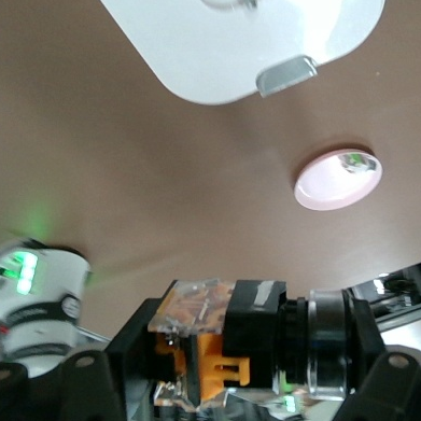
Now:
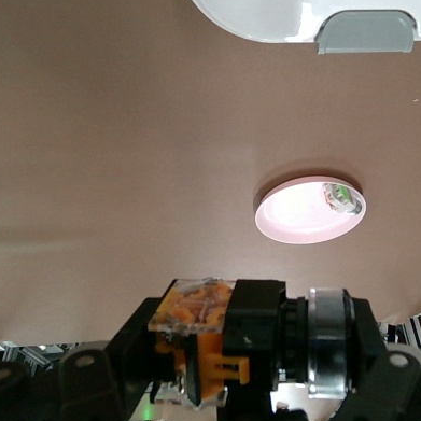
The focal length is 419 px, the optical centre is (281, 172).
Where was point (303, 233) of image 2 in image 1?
[340, 197]
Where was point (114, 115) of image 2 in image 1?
[169, 161]
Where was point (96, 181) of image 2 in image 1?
[174, 208]
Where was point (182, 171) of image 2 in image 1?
[230, 182]
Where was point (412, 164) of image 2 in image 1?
[402, 117]
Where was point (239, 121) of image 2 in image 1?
[254, 134]
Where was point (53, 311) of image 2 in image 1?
hidden
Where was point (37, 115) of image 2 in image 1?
[121, 178]
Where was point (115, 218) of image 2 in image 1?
[197, 230]
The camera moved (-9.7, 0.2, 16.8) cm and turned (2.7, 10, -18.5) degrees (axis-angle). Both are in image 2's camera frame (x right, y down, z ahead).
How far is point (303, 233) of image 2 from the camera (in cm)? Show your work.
In image 1: (340, 197)
Lens distortion: small
Without the rotation = (340, 197) rotated by (-2.7, -10, 18.5) degrees = (254, 222)
Shift in x = 254 - 303 = -49 px
Pixels from centre = 254 - 281 = -27 px
Depth = (focal length × move right - pixels from centre × move ahead) / shift = (419 × (-9.7) - (-27) × 16.8) / (-49) = (-4064.3 - (-453.6)) / (-49) = -3610.7 / (-49) = 73.7 cm
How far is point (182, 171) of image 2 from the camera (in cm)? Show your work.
In image 1: (230, 182)
Lens distortion: small
Without the rotation = (230, 182) rotated by (-2.7, -10, 18.5) degrees = (151, 173)
Shift in x = 151 - 182 = -31 px
Pixels from centre = 151 - 281 = -130 px
Depth = (focal length × move right - pixels from centre × move ahead) / shift = (419 × (-9.7) - (-130) × 16.8) / (-31) = (-4064.3 - (-2184)) / (-31) = -1880.3 / (-31) = 60.7 cm
